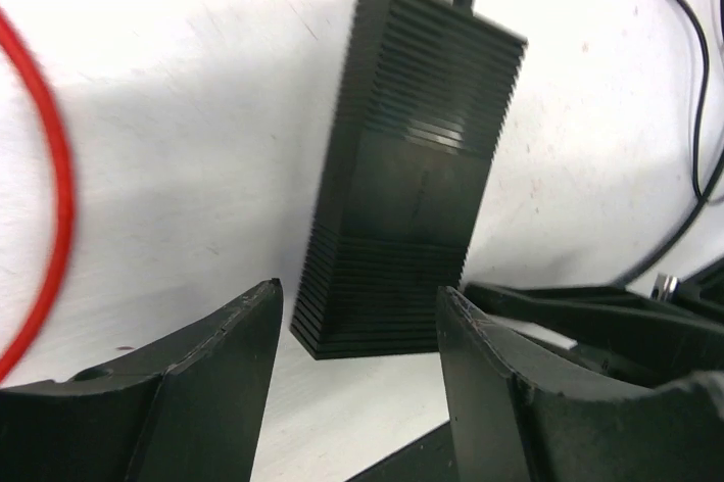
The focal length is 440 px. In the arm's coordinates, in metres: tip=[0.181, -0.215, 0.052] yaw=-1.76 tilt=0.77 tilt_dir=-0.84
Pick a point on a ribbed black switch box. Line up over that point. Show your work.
Ribbed black switch box: at (433, 60)
Where the gripper would land: (327, 270)
Gap right in the image ≈ 0.040 m
Gap up in the image ≈ 0.076 m
Image right, in the arm's axes = (cos(yaw), sin(yaw)) = (cos(-1.76), sin(-1.76)) = (-0.188, -0.982)
Image up, in the arm's axes = (-sin(yaw), cos(yaw)) = (0.982, -0.188)
Move = gap right · image right + gap up · image up = 0.040 · (-0.188, -0.982) + 0.076 · (0.982, -0.188) = (0.067, -0.054) m
Target = tip + move = (0.181, -0.215) + (0.067, -0.054) = (0.248, -0.269) m
Distance to move = √(0.067² + (-0.054)²) = 0.086 m
Lined up before the move (within 0.02 m)? 0.086 ≥ 0.02, so no
